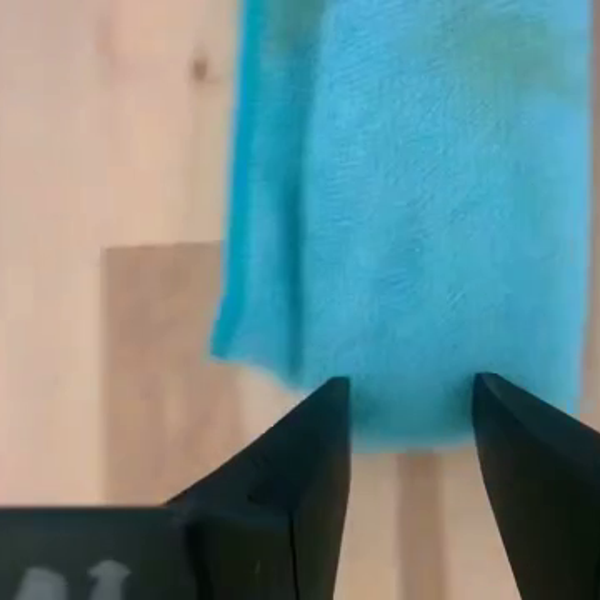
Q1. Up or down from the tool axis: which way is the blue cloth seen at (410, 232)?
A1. Up

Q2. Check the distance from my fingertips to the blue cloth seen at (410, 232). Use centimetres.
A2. About 3.4 centimetres

